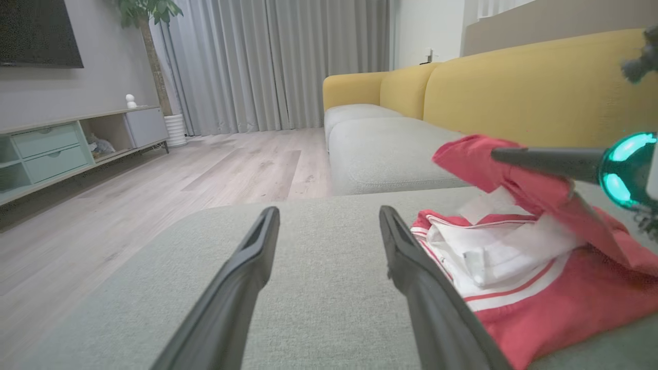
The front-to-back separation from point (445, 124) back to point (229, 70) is 209 cm.
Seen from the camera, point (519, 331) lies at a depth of 18 cm.
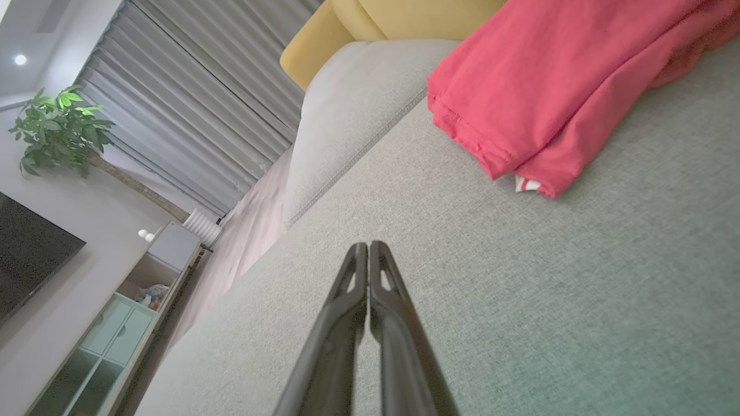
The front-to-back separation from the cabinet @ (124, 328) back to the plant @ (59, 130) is 63 cm.
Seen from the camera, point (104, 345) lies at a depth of 178 cm.
